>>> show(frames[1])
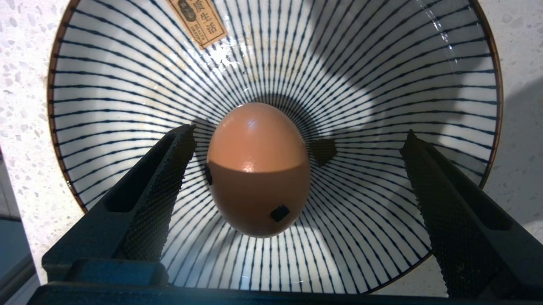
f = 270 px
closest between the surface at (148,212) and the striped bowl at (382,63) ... The surface at (148,212)
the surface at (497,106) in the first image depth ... 0.11 meters
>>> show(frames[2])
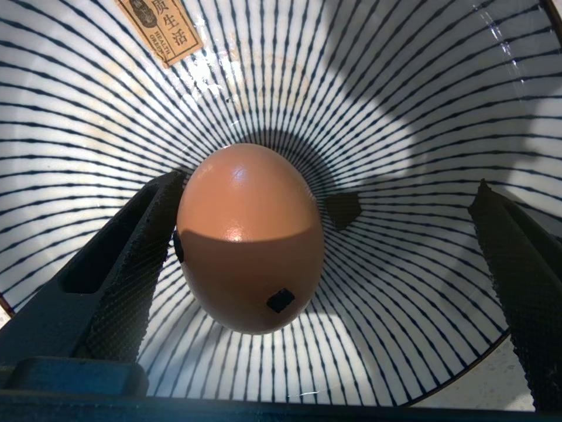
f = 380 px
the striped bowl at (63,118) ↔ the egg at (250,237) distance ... 0.07 meters
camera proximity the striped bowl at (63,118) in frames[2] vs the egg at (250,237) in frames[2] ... The egg
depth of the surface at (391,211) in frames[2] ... 0.14 meters
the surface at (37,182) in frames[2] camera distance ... 0.12 meters
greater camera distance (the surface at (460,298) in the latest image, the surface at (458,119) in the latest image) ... The surface at (460,298) in the latest image
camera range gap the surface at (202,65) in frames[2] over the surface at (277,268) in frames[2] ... 0.02 meters
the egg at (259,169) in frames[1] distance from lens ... 0.10 meters
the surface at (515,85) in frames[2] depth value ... 0.11 meters
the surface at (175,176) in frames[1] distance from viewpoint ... 0.11 meters
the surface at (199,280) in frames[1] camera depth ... 0.15 meters
